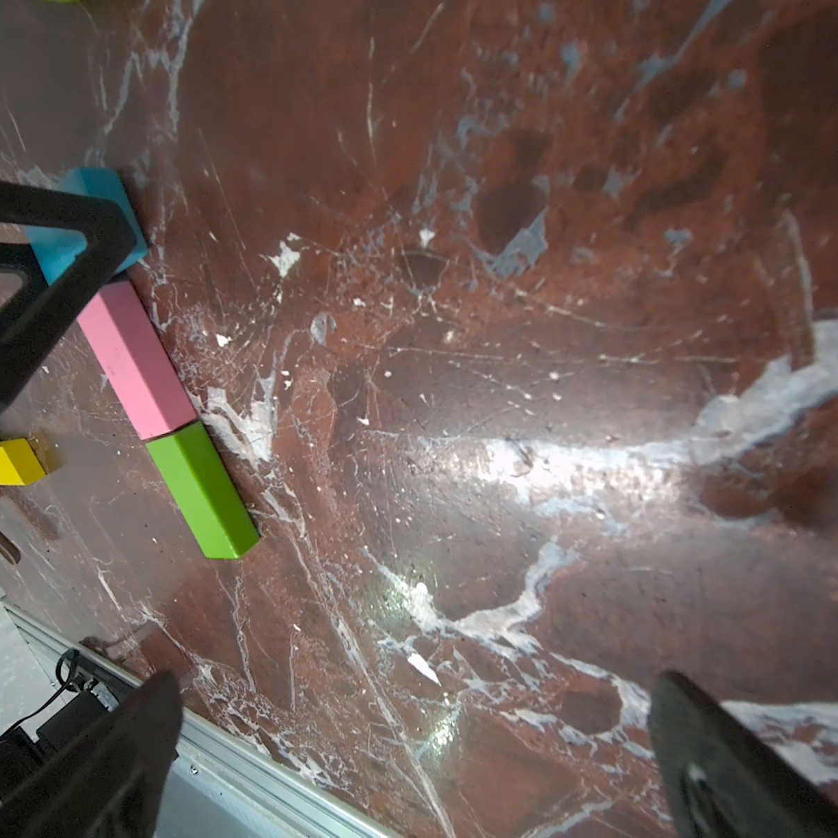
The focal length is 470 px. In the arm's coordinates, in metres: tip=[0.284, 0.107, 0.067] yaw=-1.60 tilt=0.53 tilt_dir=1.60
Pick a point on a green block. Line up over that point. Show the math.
Green block: pixel (184, 452)
Going straight down, the gripper lands at: (522, 511)
Offset right in the picture ≈ -0.145 m
Offset up in the picture ≈ -0.018 m, after correcting for the viewing angle (in raw pixels, the point is above the landing spot)
Picture right, in the arm's axes = (cos(yaw), sin(yaw)) = (cos(-1.60), sin(-1.60)) = (-0.029, -1.000)
Picture up, in the arm's axes = (-sin(yaw), cos(yaw)) = (1.000, -0.029)
Move = offset right · picture right + offset up · picture up = -0.145 · (-0.029, -1.000) + (-0.018) · (1.000, -0.029) = (-0.014, 0.146) m
Goal = tip + move = (0.284, 0.107) + (-0.014, 0.146) = (0.270, 0.253) m
Distance to move = √((-0.014)² + 0.146²) = 0.147 m
Lined up before moving (within 0.02 m)? 0.147 ≥ 0.02, so no
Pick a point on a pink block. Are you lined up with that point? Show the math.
Pink block: pixel (114, 321)
Going straight down, the gripper lands at: (522, 511)
Offset right in the picture ≈ -0.169 m
Offset up in the picture ≈ 0.032 m
Picture right, in the arm's axes = (cos(yaw), sin(yaw)) = (cos(-1.60), sin(-1.60)) = (-0.029, -1.000)
Picture up, in the arm's axes = (-sin(yaw), cos(yaw)) = (1.000, -0.029)
Move = offset right · picture right + offset up · picture up = -0.169 · (-0.029, -1.000) + 0.032 · (1.000, -0.029) = (0.037, 0.168) m
Goal = tip + move = (0.284, 0.107) + (0.037, 0.168) = (0.321, 0.275) m
Distance to move = √(0.037² + 0.168²) = 0.172 m
Lined up (within 0.02 m)? 0.172 ≥ 0.02, so no
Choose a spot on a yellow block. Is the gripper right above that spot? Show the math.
Yellow block: pixel (17, 469)
Going straight down, the gripper lands at: (522, 511)
Offset right in the picture ≈ -0.361 m
Offset up in the picture ≈ -0.101 m, after correcting for the viewing angle (in raw pixels, the point is above the landing spot)
Picture right, in the arm's axes = (cos(yaw), sin(yaw)) = (cos(-1.60), sin(-1.60)) = (-0.029, -1.000)
Picture up, in the arm's axes = (-sin(yaw), cos(yaw)) = (1.000, -0.029)
Move = offset right · picture right + offset up · picture up = -0.361 · (-0.029, -1.000) + (-0.101) · (1.000, -0.029) = (-0.091, 0.364) m
Goal = tip + move = (0.284, 0.107) + (-0.091, 0.364) = (0.193, 0.471) m
Distance to move = √((-0.091)² + 0.364²) = 0.375 m
Lined up (within 0.02 m)? 0.375 ≥ 0.02, so no
